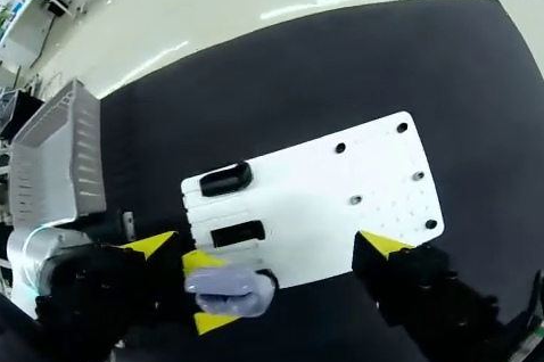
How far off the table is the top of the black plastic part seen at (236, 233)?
34 mm
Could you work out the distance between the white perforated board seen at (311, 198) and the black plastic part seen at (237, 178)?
84 mm
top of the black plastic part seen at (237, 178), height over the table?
36 mm
